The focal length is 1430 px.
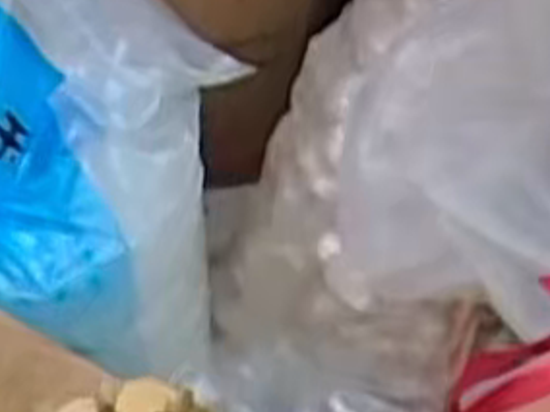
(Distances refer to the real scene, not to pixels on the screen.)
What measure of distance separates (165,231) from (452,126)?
208 mm

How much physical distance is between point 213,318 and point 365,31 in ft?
0.69

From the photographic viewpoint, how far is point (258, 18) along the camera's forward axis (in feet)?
3.48

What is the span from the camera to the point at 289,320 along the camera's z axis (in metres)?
0.92

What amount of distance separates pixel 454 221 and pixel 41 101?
266 millimetres

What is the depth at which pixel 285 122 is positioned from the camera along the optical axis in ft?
3.16

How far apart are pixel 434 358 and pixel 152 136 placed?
211mm

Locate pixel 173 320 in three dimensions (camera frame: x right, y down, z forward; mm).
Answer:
(-63, 71, 892)

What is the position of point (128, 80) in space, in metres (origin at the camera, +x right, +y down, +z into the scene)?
(-0.089, -0.077, 0.874)

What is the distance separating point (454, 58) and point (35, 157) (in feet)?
0.85

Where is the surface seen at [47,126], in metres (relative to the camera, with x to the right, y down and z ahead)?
(-0.138, -0.048, 0.866)

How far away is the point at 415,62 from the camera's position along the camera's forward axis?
2.480 ft

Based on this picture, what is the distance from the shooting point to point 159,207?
0.88 meters

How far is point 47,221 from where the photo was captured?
2.756ft

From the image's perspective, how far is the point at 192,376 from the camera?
3.009ft

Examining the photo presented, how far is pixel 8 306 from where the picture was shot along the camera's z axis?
81.7cm

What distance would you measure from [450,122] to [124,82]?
0.22 m

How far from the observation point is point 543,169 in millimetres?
772
